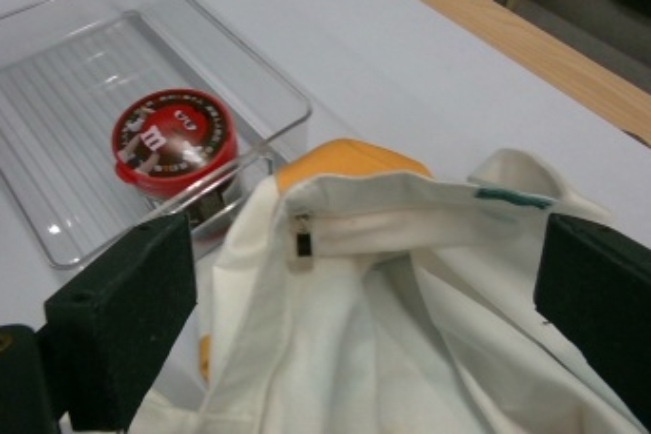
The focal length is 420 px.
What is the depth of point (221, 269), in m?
0.213
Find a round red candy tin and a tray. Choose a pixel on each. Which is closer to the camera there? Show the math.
Round red candy tin: pixel (174, 139), depth ≈ 21.8 cm
Tray: pixel (115, 42), depth ≈ 36.6 cm
Compare the depths: 21.8 < 36.6
Answer: round red candy tin
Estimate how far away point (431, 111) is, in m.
0.349
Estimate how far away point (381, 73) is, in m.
0.369
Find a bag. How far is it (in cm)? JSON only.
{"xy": [431, 271], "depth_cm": 23.7}
